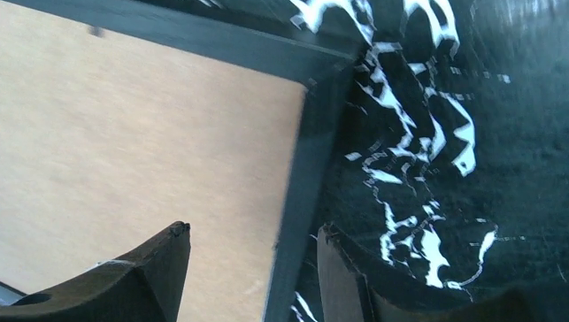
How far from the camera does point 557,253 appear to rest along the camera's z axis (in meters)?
0.162

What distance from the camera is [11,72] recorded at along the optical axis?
20.2 centimetres

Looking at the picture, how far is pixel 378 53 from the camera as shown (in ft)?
0.473

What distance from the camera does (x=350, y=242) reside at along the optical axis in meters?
0.117

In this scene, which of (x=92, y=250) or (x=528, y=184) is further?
(x=92, y=250)

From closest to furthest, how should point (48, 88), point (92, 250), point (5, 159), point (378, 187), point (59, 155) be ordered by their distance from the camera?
point (378, 187) → point (48, 88) → point (59, 155) → point (5, 159) → point (92, 250)

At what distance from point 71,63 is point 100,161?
57 millimetres

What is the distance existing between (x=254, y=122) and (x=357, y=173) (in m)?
0.052

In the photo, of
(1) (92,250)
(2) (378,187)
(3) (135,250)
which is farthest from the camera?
(1) (92,250)

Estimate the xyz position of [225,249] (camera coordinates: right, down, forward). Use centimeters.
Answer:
(-3.5, 5.2, 22.1)

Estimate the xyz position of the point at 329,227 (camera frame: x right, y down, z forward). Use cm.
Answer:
(1.6, 2.4, 13.5)

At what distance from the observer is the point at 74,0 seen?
16.5 centimetres

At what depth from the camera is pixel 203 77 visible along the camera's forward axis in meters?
0.164

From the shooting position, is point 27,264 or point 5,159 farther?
point 27,264

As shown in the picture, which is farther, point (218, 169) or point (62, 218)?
point (62, 218)

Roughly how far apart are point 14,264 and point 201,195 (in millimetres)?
267

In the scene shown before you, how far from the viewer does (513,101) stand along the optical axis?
0.137m

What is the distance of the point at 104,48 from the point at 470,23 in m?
0.148

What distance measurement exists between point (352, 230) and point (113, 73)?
0.453 ft

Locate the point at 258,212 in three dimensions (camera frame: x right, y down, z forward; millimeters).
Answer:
(-13, 27, 197)

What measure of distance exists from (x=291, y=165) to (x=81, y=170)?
136mm

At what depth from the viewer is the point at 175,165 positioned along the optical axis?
19.7 centimetres

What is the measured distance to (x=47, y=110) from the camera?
209mm
